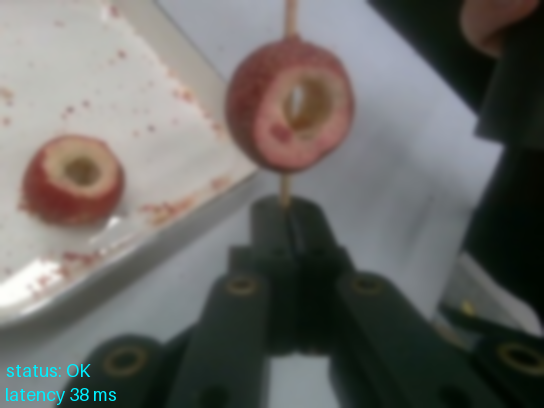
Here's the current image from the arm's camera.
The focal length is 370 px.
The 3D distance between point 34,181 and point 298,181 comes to 12.9 cm.
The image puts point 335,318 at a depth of 7.2 cm.
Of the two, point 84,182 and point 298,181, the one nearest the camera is point 84,182.
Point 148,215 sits 14.0 cm from the camera.
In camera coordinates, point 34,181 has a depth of 10.9 cm.
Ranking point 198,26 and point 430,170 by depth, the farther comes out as point 430,170.
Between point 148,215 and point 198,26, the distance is 14.5 cm.
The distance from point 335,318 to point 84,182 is 9.8 cm.
